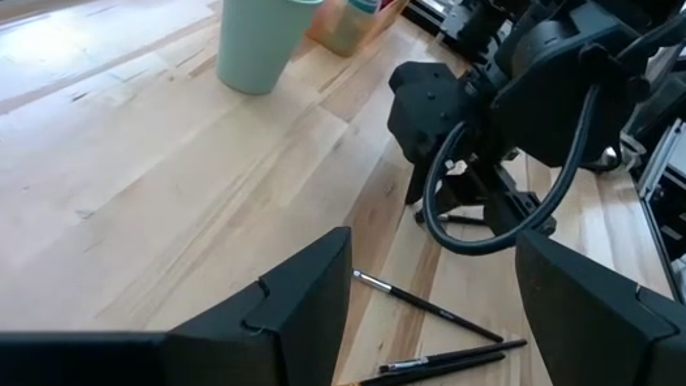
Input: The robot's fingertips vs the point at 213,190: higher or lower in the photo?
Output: The robot's fingertips are lower in the photo.
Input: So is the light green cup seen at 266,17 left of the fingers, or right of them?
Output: For the light green cup seen at 266,17, it's left.
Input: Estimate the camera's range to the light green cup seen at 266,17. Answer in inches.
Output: The depth is 13.1 inches.
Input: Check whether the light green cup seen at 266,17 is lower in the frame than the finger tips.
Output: No.
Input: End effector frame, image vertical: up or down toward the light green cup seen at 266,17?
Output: Up in the wrist-cam view.
